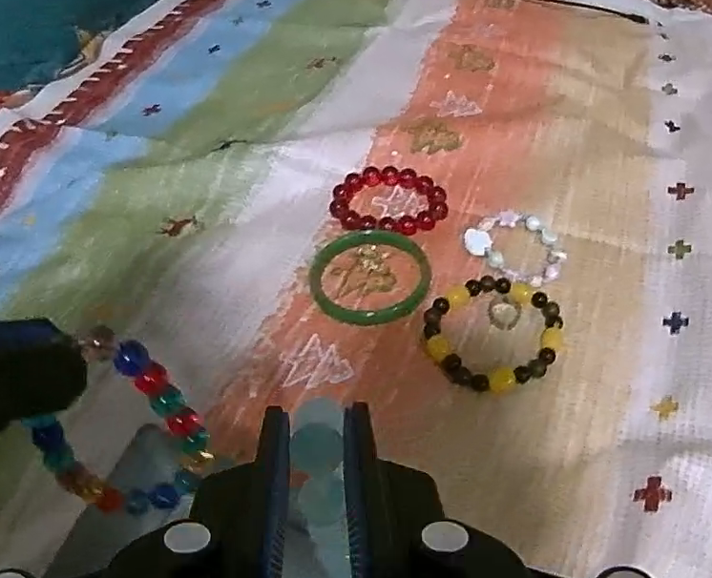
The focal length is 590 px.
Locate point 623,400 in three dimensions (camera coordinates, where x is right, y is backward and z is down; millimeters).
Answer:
(144, -288, 59)

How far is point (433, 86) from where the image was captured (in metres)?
0.49

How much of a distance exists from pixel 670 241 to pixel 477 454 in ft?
0.66

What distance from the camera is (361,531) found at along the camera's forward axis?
8.4 cm

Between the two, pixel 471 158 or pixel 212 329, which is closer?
pixel 212 329

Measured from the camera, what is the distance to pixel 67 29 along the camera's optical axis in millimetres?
577

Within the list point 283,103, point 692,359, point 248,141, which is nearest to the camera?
point 692,359

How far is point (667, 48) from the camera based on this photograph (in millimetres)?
523

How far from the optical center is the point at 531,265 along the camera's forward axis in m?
0.35

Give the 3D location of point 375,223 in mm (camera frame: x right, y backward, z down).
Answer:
(13, -386, -43)

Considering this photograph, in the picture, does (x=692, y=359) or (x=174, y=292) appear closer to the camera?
(x=692, y=359)

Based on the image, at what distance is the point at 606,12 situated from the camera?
57.2cm

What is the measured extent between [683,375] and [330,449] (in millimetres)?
252

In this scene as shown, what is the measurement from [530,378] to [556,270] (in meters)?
0.08

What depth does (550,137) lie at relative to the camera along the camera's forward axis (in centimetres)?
42.8

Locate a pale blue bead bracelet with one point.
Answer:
(317, 446)

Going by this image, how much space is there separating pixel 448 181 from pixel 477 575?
36.1 centimetres

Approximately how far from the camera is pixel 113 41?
2.074 feet
